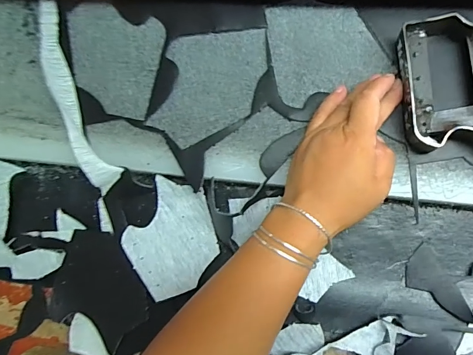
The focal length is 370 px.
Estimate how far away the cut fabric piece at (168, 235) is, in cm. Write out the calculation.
Endpoints: (202, 193), (147, 289)
Actual size ≈ 11.7 cm
Apparent size = √((202 − 147)² + (289 − 193)²) = 111 px
Distance = focal length × actual size / apparent size = 370 × 11.7 / 111 = 39.0 cm
